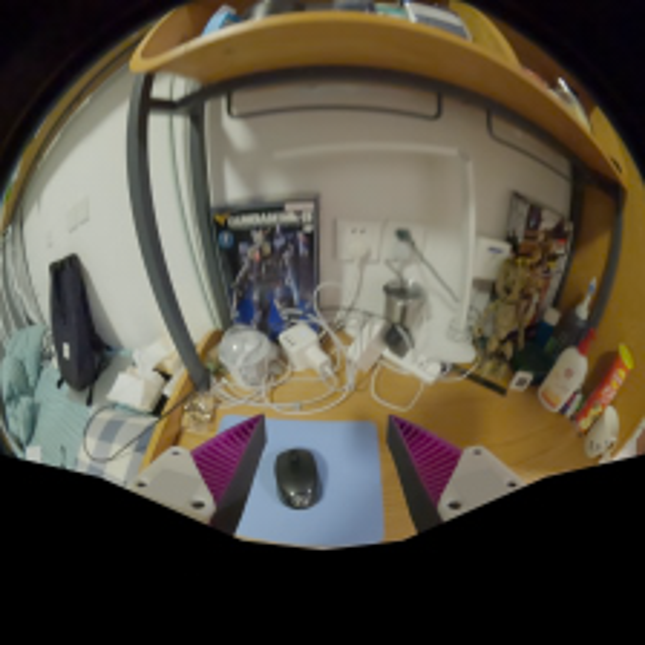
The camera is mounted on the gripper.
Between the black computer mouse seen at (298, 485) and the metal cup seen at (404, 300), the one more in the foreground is the black computer mouse.
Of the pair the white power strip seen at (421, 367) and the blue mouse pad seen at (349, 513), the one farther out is the white power strip.
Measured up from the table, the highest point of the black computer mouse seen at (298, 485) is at 4.0cm.
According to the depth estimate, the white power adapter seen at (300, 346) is 46.4cm from the camera.
